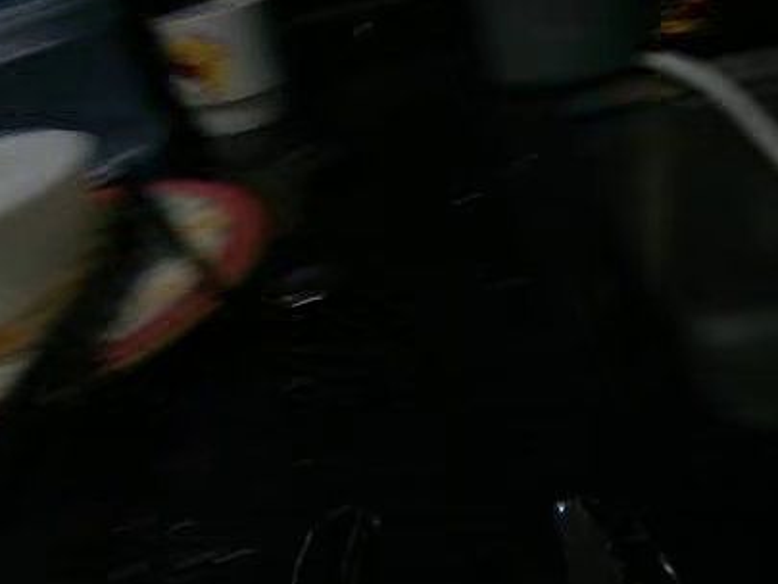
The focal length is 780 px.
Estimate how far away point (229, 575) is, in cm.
19.4
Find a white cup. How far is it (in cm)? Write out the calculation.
Position in the image: (219, 45)
Edge pixels: (173, 83), (275, 49)
Apparent span = √((275 − 173)² + (83 − 49)²) = 108 px
Real span ≈ 7.5 cm
Depth = focal length × real span / apparent span = 780 × 7.5 / 108 = 54.2 cm
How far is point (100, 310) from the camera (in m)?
0.295
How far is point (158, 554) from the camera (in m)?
0.205
